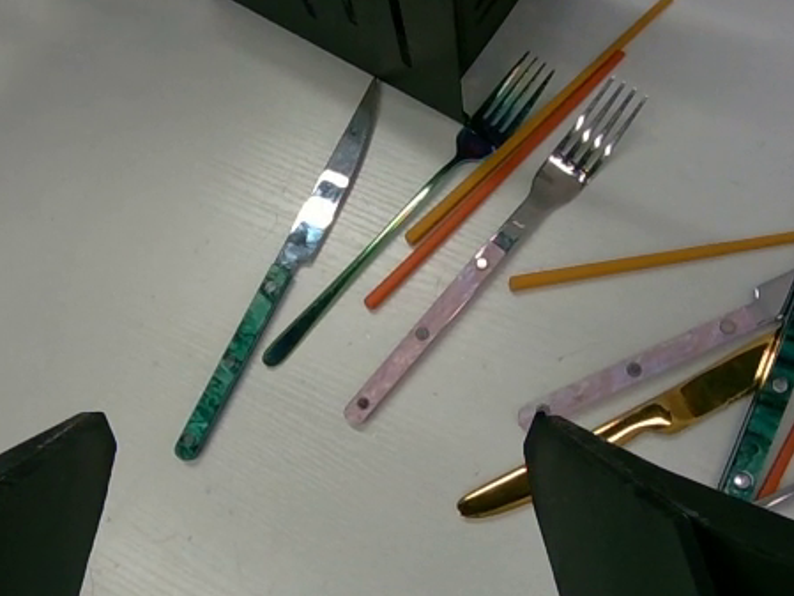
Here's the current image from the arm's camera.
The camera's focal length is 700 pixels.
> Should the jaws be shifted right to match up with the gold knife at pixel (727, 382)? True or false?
true
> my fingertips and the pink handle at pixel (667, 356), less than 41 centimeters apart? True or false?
true
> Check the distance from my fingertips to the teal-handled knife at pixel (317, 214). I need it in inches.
9.7 inches from the fingertips.
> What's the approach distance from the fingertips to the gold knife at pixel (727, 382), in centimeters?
Something like 10.6 centimeters.
